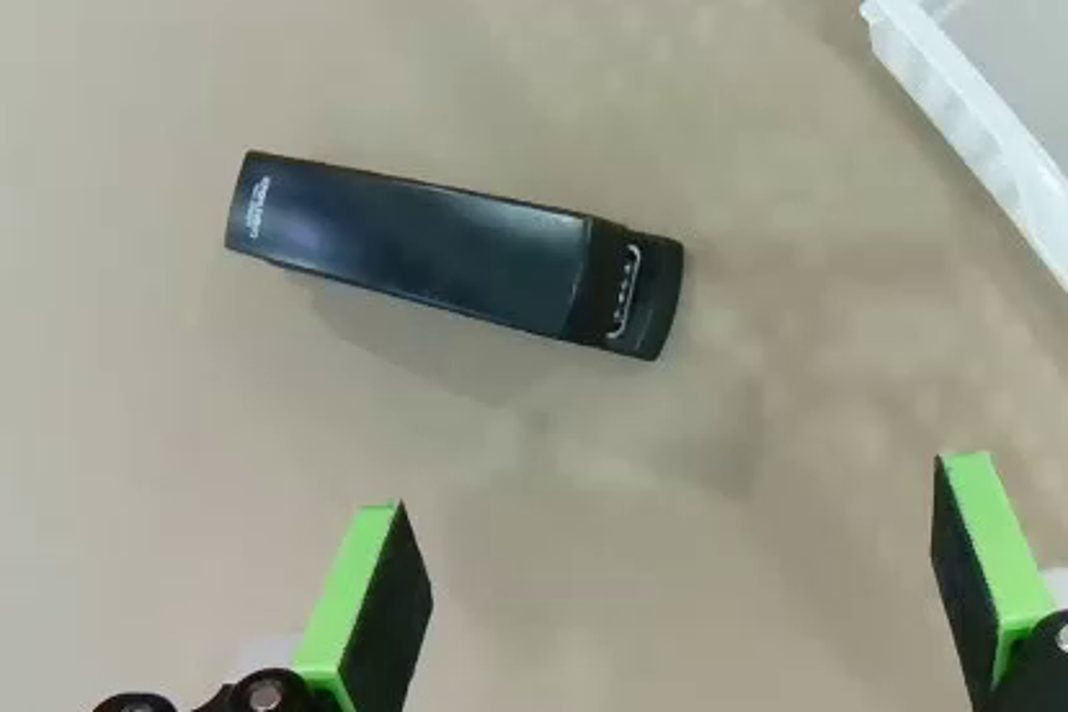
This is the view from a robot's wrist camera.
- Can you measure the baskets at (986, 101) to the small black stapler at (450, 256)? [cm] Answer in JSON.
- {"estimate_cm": 11.8}
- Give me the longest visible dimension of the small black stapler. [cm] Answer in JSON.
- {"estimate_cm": 12.0}
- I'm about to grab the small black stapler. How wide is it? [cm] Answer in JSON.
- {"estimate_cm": 2.7}
